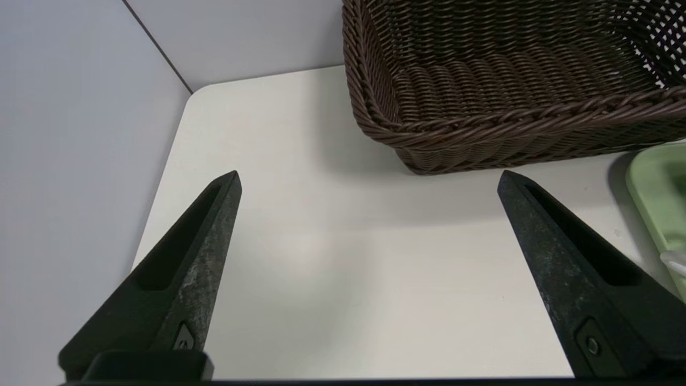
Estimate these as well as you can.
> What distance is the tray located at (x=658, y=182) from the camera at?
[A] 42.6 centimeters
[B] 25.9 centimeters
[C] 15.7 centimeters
B
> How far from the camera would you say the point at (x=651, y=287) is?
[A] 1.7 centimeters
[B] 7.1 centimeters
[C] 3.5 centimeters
B
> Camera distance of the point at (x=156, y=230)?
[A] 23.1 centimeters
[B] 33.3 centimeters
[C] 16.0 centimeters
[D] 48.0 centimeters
B
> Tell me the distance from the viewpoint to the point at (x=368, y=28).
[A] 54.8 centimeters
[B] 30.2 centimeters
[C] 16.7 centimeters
B
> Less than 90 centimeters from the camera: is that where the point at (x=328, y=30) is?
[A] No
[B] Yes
B
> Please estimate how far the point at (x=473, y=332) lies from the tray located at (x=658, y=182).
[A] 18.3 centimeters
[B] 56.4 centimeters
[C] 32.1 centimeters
A
